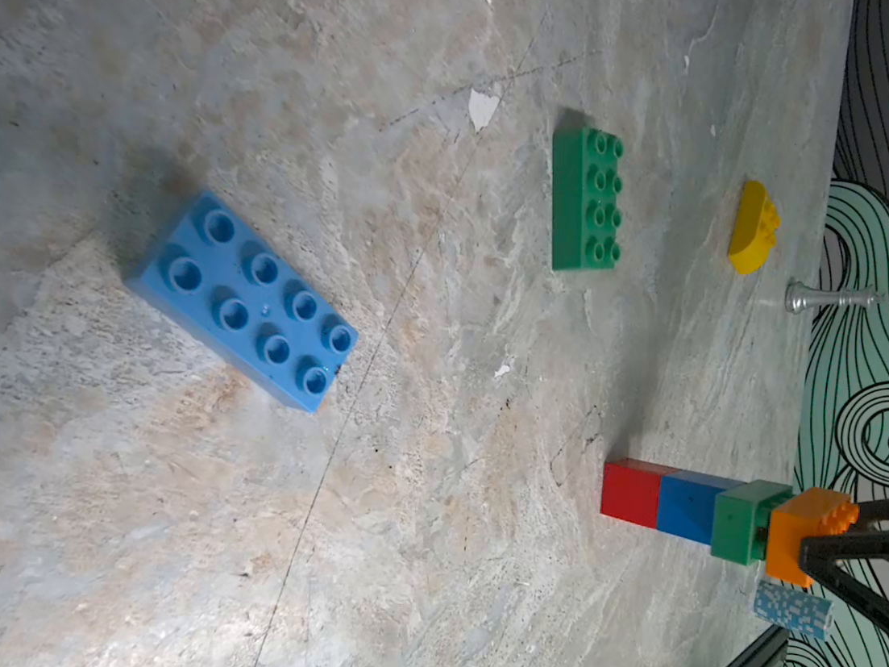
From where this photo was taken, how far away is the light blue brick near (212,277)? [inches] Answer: I'd say 6.1 inches.
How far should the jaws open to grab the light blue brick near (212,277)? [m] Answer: It's about 0.032 metres across.
